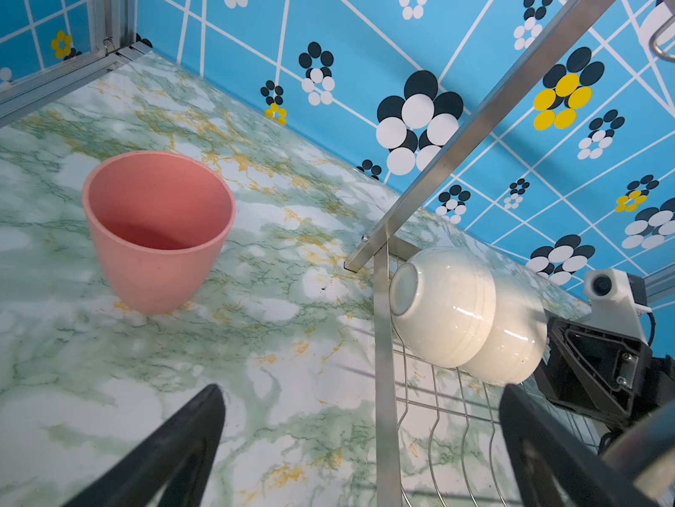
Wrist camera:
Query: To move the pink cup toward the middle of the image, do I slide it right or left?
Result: Right.
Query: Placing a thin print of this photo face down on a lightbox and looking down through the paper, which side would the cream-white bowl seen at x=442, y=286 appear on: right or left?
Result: Left.
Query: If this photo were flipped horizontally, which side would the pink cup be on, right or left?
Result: Right.
